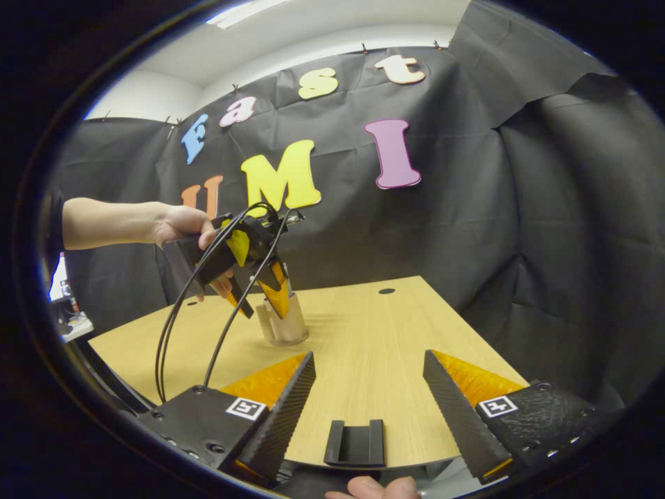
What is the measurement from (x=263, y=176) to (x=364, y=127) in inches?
18.49

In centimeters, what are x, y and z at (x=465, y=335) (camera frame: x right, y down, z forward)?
(22.7, 17.2, 30.8)

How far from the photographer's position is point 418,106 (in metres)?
0.63

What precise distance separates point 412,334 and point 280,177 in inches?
31.47

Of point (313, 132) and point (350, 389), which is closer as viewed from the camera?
point (350, 389)

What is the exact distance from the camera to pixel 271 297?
1.255ft

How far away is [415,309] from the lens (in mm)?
486

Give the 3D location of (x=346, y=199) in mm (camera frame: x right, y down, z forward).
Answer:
(47, -202, 770)

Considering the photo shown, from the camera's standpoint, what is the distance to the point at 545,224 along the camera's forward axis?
1.440ft

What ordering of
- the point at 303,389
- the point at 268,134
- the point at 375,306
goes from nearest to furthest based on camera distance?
the point at 303,389 < the point at 375,306 < the point at 268,134

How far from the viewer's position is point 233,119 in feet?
3.05

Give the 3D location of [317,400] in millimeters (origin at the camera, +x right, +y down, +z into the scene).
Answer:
(-31, 230, 235)

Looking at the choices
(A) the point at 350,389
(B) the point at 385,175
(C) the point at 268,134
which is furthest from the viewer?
(C) the point at 268,134

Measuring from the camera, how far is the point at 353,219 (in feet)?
2.55

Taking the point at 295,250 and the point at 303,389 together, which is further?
the point at 295,250

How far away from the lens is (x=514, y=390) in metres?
0.06

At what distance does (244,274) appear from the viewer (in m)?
0.96

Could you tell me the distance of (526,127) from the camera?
39.2 centimetres

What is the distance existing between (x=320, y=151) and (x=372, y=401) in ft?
2.87

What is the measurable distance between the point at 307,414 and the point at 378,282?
63.5cm

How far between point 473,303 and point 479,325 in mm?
123

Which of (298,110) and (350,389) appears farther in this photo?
(298,110)

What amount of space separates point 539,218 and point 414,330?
22.51 inches
